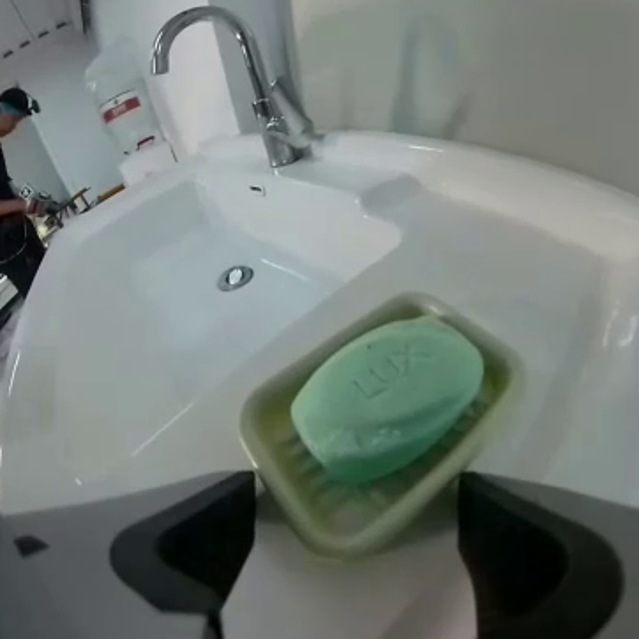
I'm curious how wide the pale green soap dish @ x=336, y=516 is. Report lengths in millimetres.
86 millimetres.

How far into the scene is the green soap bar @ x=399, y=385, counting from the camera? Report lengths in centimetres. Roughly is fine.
11 centimetres.

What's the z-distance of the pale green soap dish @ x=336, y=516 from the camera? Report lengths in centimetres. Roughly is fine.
9 centimetres.

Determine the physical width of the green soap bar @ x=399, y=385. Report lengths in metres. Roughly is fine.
0.06 metres.

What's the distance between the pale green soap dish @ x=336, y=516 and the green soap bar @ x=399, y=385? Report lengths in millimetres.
59 millimetres.

